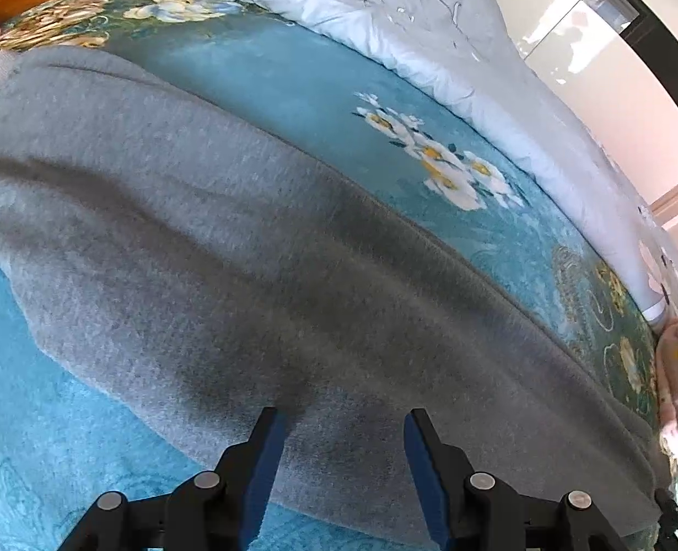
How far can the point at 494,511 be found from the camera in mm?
55

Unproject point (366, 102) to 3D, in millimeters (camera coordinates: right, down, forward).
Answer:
(30, -199, 348)

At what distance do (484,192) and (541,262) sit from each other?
0.10 meters

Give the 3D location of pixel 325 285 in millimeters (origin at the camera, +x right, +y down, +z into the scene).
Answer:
(-7, 5, 165)

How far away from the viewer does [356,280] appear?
0.17m

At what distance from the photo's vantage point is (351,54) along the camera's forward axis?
0.42 metres

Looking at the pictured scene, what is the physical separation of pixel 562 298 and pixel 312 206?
0.953 ft

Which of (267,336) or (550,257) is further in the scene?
(550,257)

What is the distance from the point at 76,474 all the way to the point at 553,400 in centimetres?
30.4

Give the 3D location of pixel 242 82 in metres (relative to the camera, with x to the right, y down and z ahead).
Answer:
(-0.093, -0.195, 0.286)

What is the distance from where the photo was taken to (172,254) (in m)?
0.14

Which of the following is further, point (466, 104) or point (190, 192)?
point (466, 104)

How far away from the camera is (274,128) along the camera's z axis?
0.26 metres

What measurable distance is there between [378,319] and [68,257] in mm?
152

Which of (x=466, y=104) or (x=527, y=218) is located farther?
(x=466, y=104)

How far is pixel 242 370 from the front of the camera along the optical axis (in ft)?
0.41

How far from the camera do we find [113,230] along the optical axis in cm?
12.9

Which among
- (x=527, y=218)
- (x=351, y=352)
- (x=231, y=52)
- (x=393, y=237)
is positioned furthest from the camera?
(x=527, y=218)

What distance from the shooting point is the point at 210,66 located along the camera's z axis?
0.934ft

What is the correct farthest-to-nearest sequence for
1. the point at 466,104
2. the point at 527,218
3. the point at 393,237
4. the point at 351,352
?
the point at 466,104, the point at 527,218, the point at 393,237, the point at 351,352

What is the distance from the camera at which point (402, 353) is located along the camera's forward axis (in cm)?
16.3

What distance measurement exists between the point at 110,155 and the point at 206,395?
0.14 m

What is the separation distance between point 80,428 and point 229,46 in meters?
0.41
